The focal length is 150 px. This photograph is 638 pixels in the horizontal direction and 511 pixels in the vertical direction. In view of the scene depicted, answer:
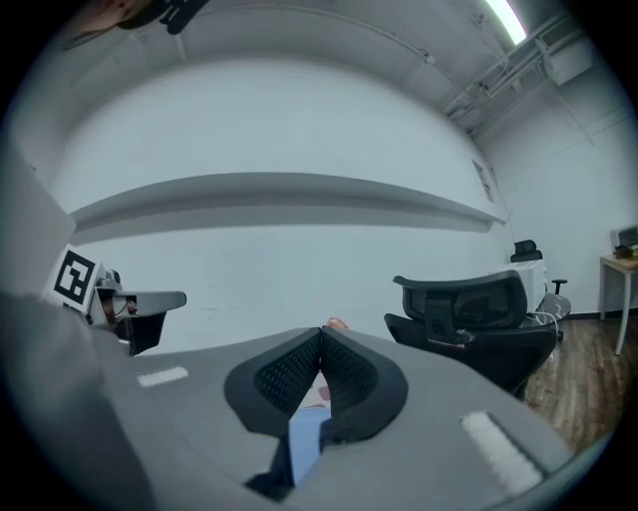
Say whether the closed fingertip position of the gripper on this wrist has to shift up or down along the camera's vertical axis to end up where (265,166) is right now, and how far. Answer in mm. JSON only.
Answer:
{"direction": "up", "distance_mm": 379}

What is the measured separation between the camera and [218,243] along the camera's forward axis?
56.2 cm

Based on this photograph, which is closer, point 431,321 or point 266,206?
point 431,321

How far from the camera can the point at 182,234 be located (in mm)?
521

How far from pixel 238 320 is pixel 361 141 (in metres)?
1.00

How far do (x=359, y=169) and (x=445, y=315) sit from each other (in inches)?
24.48

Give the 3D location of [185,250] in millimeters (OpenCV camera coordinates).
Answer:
(-581, -15, 517)

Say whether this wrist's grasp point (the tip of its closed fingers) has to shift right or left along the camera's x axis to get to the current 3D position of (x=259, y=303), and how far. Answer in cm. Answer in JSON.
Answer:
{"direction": "left", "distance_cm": 24.4}

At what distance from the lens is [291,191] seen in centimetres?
65.6

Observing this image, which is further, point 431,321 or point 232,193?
point 232,193

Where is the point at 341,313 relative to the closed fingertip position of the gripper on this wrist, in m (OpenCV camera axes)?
(0.098, 0.221, 0.544)

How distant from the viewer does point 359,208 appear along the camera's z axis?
2.521 feet

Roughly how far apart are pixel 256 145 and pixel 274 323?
0.73m

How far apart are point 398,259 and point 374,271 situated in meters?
0.18

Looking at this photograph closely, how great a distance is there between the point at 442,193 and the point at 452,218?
44.4 centimetres

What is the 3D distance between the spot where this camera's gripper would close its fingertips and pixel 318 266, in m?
0.55

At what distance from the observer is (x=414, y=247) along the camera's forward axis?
834 mm

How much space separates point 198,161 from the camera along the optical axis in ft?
1.43

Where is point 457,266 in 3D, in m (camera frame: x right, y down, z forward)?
(1.067, 0.107, 0.943)

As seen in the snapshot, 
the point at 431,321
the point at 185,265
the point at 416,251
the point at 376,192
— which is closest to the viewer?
the point at 431,321

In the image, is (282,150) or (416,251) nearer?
(282,150)

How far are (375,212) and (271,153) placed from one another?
59.3cm

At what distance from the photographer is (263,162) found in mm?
498

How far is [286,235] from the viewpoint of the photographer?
645 mm

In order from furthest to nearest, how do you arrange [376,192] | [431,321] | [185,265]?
[376,192], [185,265], [431,321]

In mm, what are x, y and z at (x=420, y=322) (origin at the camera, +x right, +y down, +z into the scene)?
(273, 192, 349)

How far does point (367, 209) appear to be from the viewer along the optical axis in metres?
0.78
